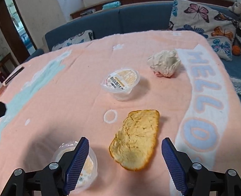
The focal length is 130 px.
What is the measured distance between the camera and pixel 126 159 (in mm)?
147

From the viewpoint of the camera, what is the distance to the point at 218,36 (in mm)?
721

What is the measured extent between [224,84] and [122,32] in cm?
115.2

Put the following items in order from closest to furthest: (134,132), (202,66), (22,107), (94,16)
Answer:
(134,132) < (202,66) < (22,107) < (94,16)

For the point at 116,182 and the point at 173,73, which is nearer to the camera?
the point at 116,182

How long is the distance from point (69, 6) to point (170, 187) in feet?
6.462

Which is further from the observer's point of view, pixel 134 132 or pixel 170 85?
pixel 170 85

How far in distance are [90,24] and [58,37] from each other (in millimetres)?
477

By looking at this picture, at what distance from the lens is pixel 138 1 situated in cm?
113.1

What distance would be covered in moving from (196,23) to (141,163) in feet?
3.532

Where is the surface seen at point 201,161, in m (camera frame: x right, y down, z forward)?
(0.103, 0.079, 0.129)

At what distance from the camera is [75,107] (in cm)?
25.6

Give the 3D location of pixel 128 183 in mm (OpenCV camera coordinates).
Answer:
(9, 104, 137)

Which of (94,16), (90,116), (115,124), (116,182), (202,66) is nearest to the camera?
(116,182)

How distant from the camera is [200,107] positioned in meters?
0.185

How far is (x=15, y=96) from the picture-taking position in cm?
40.9

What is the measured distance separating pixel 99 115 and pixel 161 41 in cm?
30.1

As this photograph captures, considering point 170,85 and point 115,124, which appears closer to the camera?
point 115,124

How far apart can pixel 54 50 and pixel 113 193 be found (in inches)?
60.15

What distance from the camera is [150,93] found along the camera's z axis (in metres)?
0.231

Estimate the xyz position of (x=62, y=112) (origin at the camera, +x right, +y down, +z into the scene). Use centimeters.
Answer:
(-12.2, 2.9, 25.6)

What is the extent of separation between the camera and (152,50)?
34.3 centimetres

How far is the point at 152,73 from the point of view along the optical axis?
27.1 centimetres
